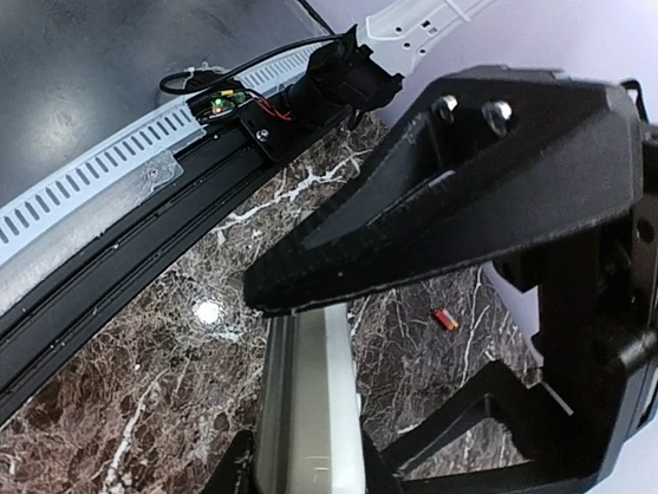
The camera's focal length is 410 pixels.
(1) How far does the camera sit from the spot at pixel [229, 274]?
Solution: about 369 mm
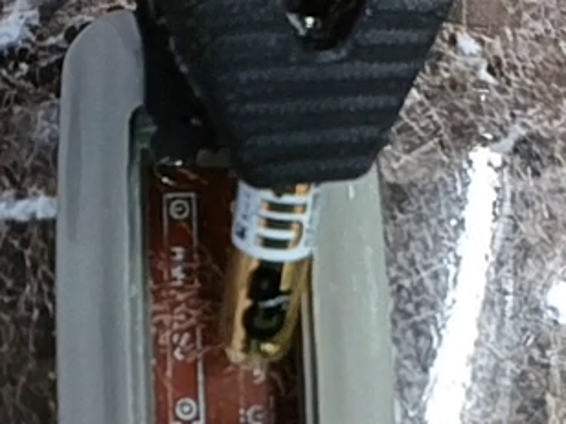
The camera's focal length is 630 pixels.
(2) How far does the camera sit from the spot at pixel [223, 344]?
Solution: about 83 mm
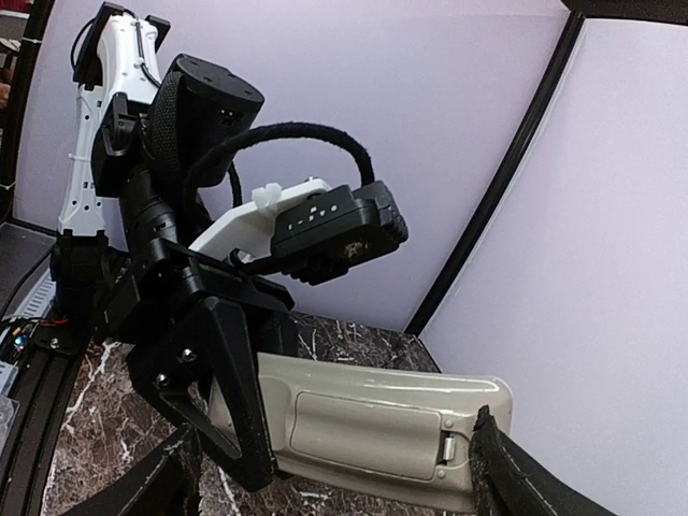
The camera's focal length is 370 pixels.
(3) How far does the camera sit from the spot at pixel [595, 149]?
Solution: about 589 mm
